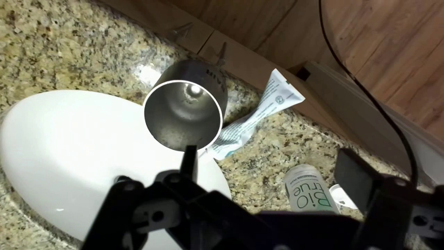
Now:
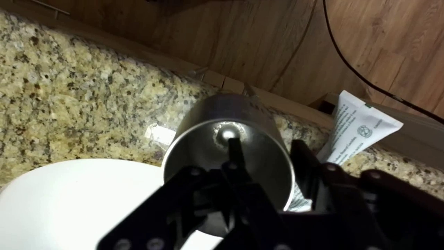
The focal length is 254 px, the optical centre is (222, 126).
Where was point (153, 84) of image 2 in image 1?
[139, 42]
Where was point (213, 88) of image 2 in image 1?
[184, 51]
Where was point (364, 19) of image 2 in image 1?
out of view
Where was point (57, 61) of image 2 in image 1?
[65, 12]
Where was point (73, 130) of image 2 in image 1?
[74, 67]
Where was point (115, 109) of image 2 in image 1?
[108, 56]
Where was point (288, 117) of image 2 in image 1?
[236, 81]
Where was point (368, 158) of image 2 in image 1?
[287, 118]
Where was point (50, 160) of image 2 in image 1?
[55, 87]
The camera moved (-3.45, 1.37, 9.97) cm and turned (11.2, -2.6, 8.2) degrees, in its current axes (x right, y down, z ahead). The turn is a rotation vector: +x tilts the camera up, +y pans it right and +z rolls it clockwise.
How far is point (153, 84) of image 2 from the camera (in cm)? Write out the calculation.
Match in image 1: (139, 42)
Lens distortion: small
Without the rotation = (139, 42) rotated by (-11.2, 2.6, -8.2) degrees = (147, 106)
Disparity in y = 106 - 84 = 22 px
Pixels from centre = 106 - 126 = -20 px
Depth = (focal length * move down - pixels from centre * move ahead) / disparity = (254 * 1.37 - (-20) * 9.97) / 22 = (347.98 - (-199.4)) / 22 = 547.38 / 22 = 24.9 cm
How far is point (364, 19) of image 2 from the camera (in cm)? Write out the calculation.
Match in image 1: out of view, so can't triangulate
Estimated depth: about 101.0 cm
